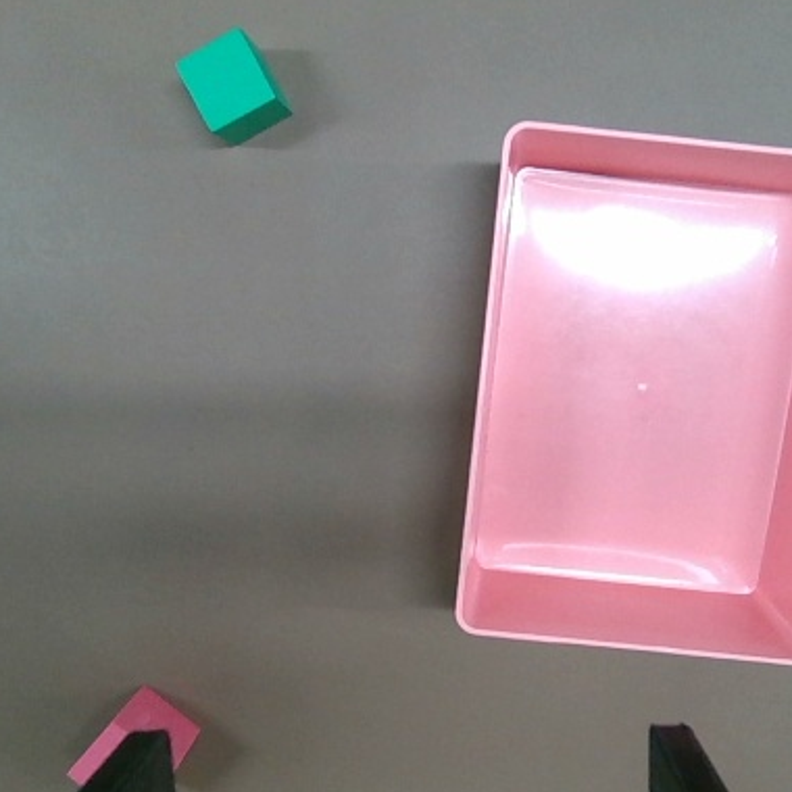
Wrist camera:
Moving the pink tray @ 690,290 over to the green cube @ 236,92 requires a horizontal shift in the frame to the left.
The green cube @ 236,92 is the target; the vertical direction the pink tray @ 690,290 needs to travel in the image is up.
